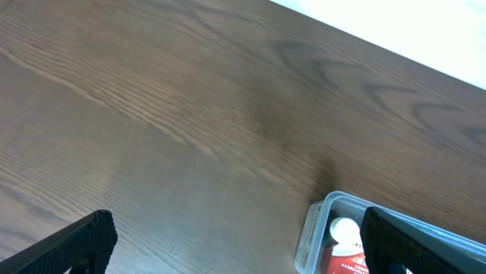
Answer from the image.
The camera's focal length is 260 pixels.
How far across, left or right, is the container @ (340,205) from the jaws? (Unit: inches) Around 5.8 inches right.
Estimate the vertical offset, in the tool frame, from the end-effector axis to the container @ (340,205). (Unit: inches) It's 6.8 inches down in the gripper's frame.
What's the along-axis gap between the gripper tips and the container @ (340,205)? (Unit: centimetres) 19.8 centimetres in the pointing direction.
